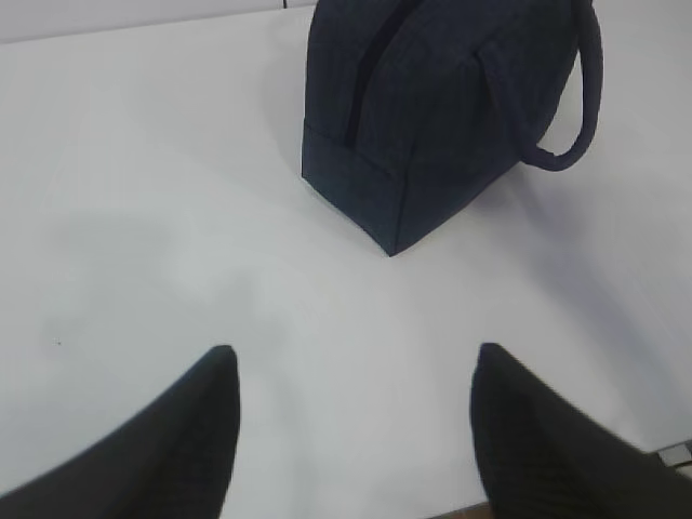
Relative to the gripper, the bag handle is on the right.
From the fingertips, the distance to the zipper comes to 0.27 m.
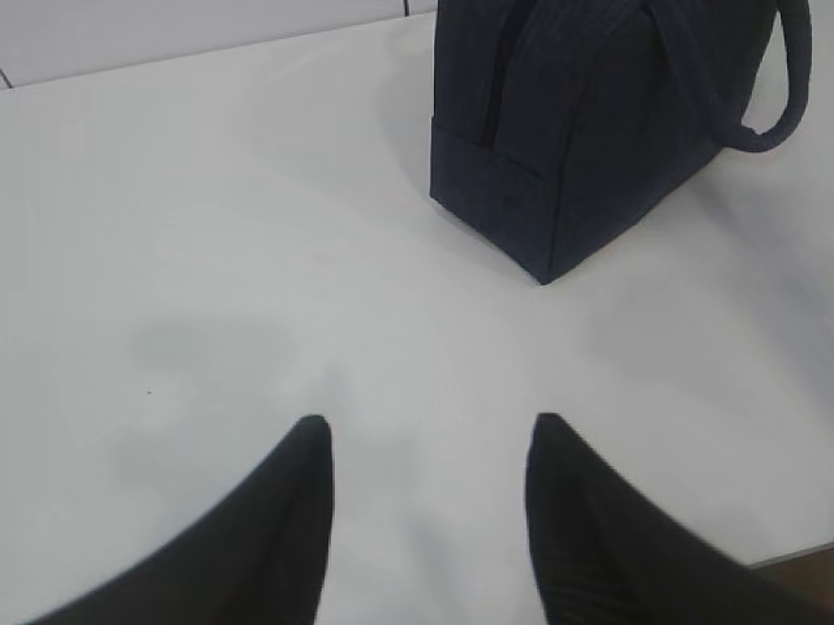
Relative to the gripper, the zipper is on the right.
From the fingertips, the distance to the bag handle comes to 0.28 m.
